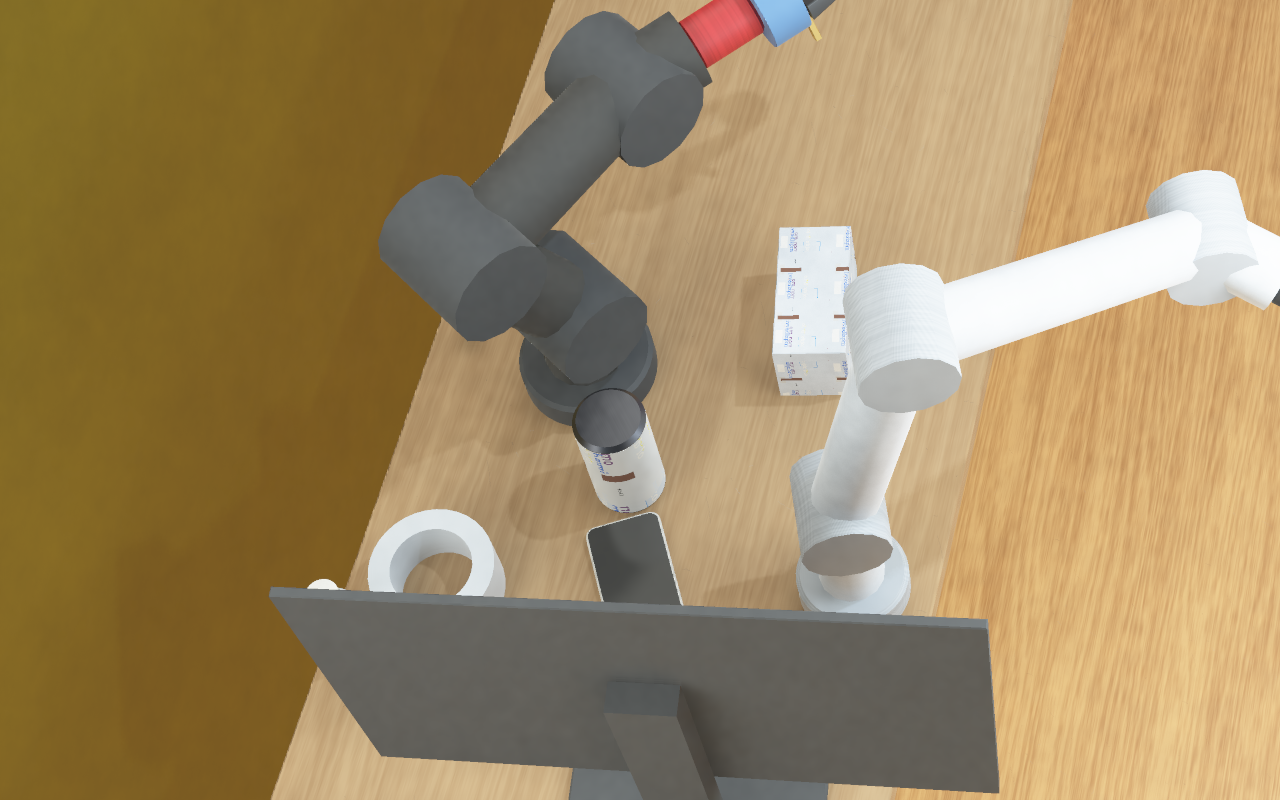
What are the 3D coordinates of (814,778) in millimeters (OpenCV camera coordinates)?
(140, 303, 1820)

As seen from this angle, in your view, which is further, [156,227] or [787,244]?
[156,227]

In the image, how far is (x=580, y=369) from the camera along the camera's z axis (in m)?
2.04

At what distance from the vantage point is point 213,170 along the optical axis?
2.41 meters

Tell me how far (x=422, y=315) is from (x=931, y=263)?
105.8 cm

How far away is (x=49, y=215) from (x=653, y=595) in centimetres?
66.2

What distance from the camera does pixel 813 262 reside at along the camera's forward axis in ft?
6.86

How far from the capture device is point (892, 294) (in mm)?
1631

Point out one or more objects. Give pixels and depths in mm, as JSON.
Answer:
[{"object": "box", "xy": [812, 310], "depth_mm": 2064}]

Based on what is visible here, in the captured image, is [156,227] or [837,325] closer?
[837,325]

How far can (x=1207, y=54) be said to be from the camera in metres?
3.36

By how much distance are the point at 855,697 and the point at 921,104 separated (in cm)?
79.2

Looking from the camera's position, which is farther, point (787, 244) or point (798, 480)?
point (787, 244)

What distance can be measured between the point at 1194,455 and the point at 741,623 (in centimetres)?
161.2

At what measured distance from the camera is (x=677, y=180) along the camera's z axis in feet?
7.40

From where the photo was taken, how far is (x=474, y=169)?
10.363 ft

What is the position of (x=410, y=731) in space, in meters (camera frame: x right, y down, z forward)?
(-0.186, 0.268, 1.840)

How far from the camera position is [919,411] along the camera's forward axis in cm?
208.1
